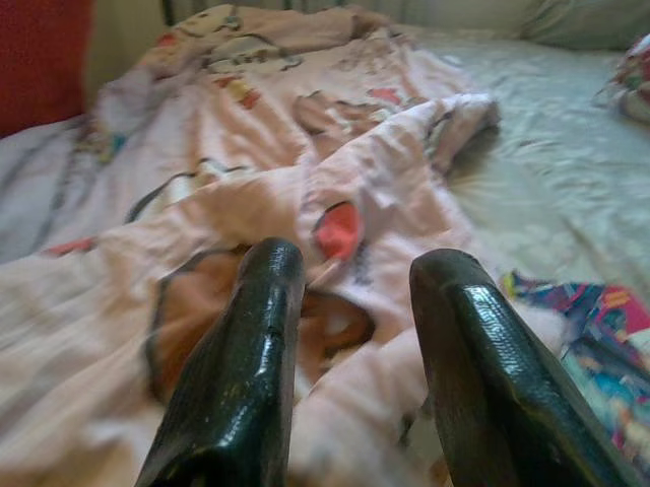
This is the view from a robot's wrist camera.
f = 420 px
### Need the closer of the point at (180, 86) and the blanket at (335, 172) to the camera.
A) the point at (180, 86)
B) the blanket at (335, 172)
B)

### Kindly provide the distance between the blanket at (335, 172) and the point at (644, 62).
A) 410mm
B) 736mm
B)

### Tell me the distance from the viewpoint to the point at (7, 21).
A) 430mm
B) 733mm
A)

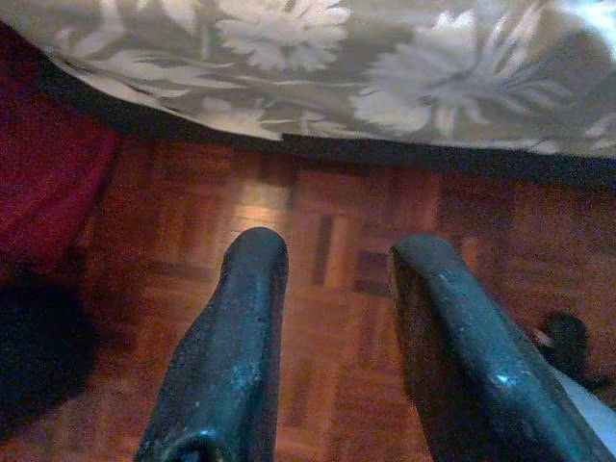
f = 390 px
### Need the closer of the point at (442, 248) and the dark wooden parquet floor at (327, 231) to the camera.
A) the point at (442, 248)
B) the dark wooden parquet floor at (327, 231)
A)

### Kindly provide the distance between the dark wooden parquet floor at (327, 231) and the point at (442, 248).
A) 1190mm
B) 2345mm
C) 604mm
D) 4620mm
C)

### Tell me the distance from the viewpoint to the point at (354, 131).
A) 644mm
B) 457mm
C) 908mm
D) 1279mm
B)

